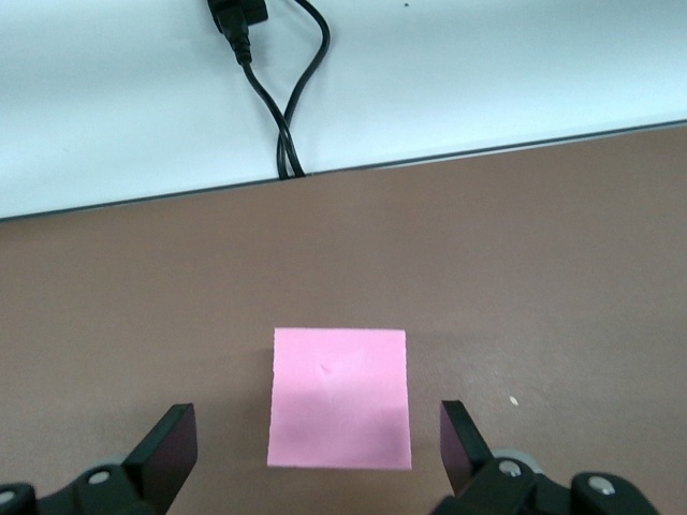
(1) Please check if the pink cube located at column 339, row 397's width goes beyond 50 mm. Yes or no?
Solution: Yes.
